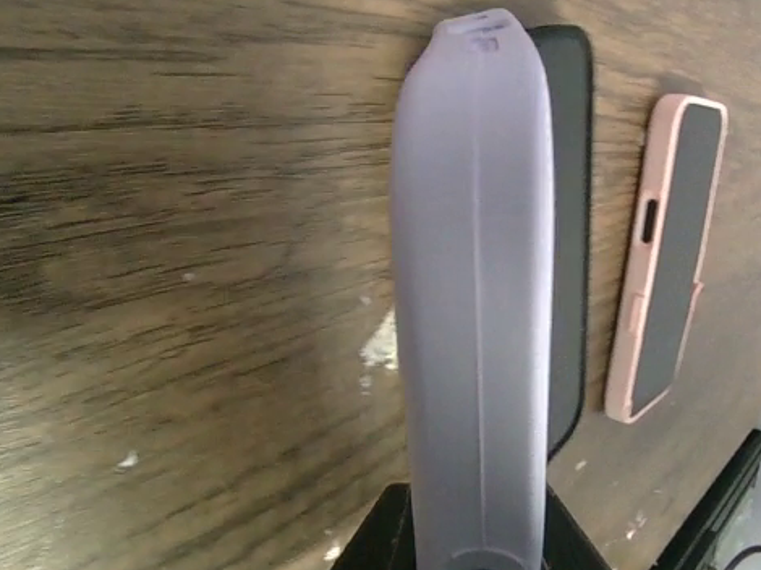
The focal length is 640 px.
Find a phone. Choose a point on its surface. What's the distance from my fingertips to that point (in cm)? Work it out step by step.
Where the fingertips would meet: pixel (467, 516), depth ≈ 9.5 cm
Phone: pixel (688, 125), depth ≈ 27.1 cm
Forward = object depth - fingertip depth = 27.1 - 9.5 = 17.6 cm
Right of the fingertips ≈ 9.6 cm
Down from the fingertips ≈ -10.3 cm
Distance = √(forward² + right² + down²) = √(17.6² + 9.6² + (-10.3)²) = 22.5 cm
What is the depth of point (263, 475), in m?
0.14
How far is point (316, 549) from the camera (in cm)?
16.3
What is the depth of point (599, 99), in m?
0.23
